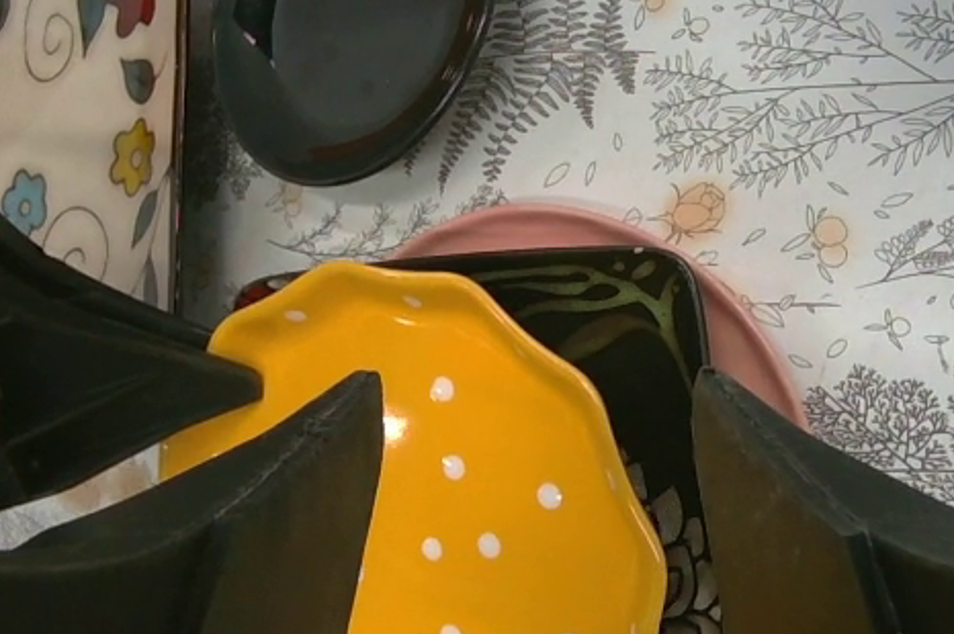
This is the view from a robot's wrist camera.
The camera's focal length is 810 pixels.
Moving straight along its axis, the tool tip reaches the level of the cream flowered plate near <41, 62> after 10.0 inches.
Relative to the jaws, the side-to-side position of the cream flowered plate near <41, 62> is 9.8 inches left.
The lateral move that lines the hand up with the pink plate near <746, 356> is 2.6 inches right.
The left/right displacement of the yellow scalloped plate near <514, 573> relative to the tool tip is 0.3 inches left.
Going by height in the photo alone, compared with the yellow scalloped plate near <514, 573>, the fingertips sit higher.
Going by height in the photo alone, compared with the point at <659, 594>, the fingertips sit higher.
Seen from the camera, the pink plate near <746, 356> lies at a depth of 10.4 inches.
